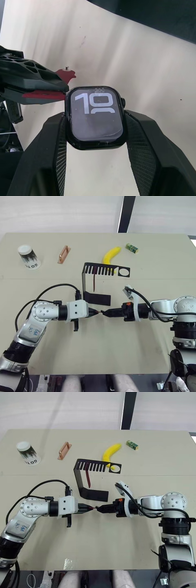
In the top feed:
### Is the width of the watch @ (x=96, y=118) above 2 cm? (yes/no)
Yes

### From the camera, how far is the watch @ (x=96, y=118)? (Unit: cm)
9.2 cm

